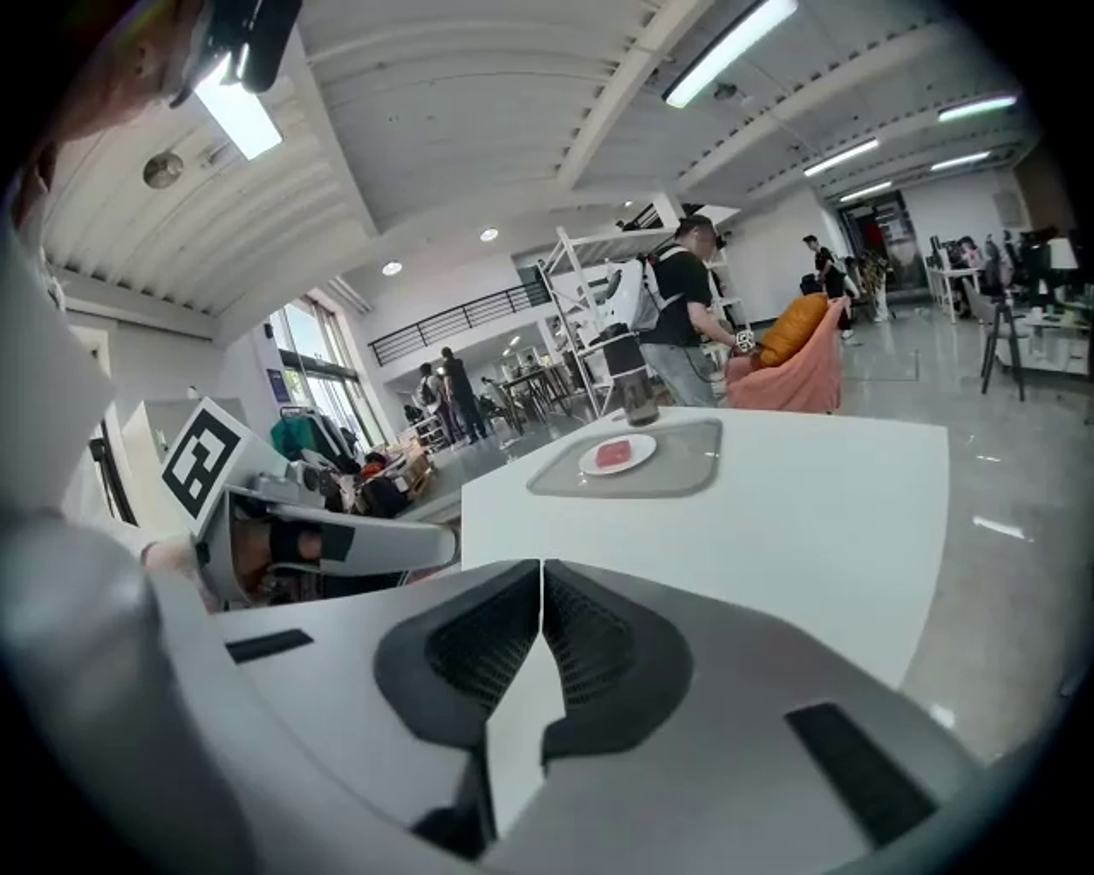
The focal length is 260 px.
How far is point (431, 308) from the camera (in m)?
3.659
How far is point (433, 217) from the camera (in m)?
1.943
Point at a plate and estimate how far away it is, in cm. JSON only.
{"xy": [643, 445], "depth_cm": 48.5}
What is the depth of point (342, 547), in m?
0.114
